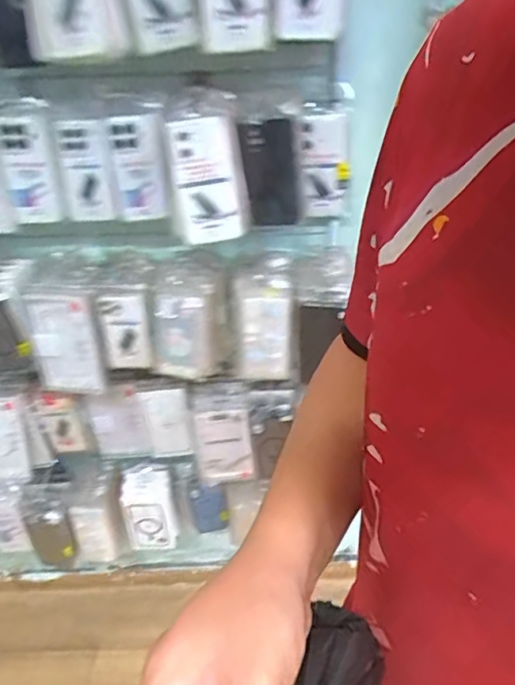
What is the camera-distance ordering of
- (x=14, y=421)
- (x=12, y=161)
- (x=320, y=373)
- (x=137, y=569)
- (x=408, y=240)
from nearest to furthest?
(x=408, y=240) → (x=320, y=373) → (x=12, y=161) → (x=14, y=421) → (x=137, y=569)

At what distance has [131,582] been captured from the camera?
1.546m

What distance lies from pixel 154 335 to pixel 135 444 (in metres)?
0.347

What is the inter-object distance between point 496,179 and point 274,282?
2.096 feet

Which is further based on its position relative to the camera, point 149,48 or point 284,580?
point 149,48

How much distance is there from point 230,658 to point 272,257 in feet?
2.358

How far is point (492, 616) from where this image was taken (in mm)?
231

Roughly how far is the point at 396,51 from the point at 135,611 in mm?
1448

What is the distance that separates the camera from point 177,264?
0.924 meters

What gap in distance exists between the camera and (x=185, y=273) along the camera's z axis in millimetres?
897

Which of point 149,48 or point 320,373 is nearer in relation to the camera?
point 320,373

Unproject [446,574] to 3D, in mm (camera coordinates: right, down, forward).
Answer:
(88, 108, 255)

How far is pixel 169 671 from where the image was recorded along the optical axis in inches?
10.54

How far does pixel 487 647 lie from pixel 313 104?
0.775 m

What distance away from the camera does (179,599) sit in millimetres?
1525

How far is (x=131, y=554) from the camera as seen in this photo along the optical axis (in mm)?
1429

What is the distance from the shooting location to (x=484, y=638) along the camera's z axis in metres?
0.237

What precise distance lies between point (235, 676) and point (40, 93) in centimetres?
81.0

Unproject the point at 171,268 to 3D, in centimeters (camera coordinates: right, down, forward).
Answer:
(-14.3, -12.4, 91.7)

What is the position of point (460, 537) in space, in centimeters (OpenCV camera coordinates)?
(9.0, 8.6, 24.2)

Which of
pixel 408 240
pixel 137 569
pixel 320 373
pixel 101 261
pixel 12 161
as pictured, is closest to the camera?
pixel 408 240

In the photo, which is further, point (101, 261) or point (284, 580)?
point (101, 261)

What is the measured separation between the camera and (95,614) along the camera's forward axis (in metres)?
1.485
